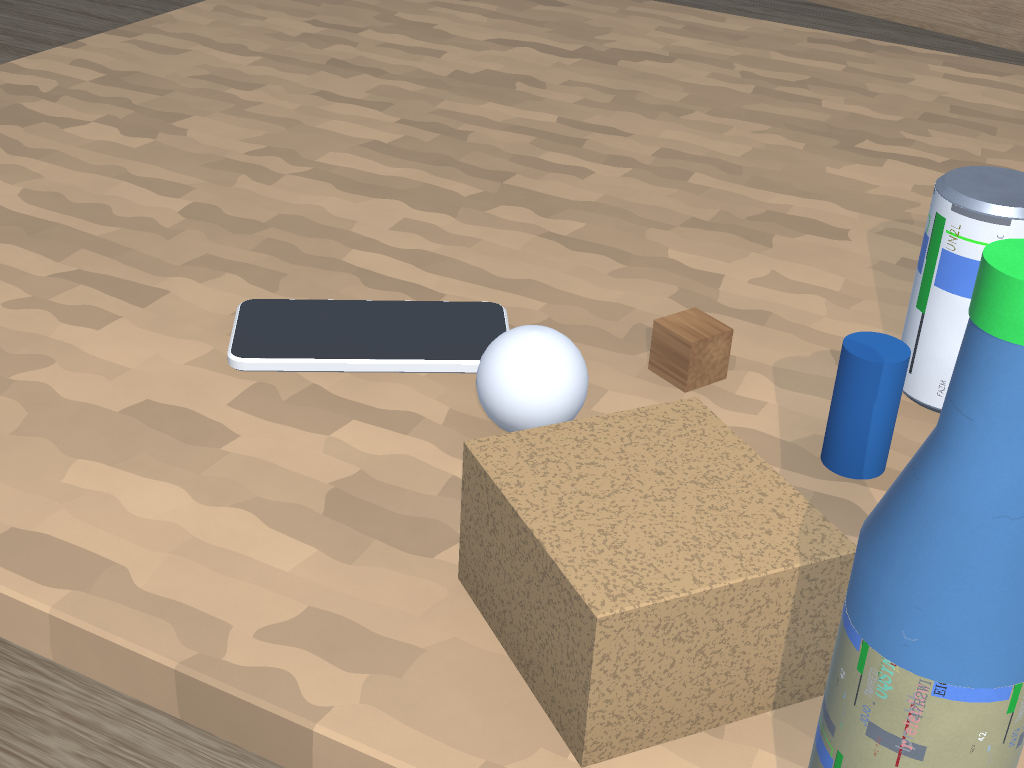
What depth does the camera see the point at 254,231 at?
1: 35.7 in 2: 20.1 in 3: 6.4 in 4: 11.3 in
1
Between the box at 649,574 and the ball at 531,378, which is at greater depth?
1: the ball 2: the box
1
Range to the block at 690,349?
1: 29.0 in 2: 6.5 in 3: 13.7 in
1
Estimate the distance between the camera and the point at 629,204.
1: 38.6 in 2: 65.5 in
1
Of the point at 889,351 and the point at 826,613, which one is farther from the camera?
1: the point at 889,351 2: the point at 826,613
1
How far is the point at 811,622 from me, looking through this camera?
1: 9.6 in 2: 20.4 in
2
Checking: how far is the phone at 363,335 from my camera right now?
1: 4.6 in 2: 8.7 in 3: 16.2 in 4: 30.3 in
4
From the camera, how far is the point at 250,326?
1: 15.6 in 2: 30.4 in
2
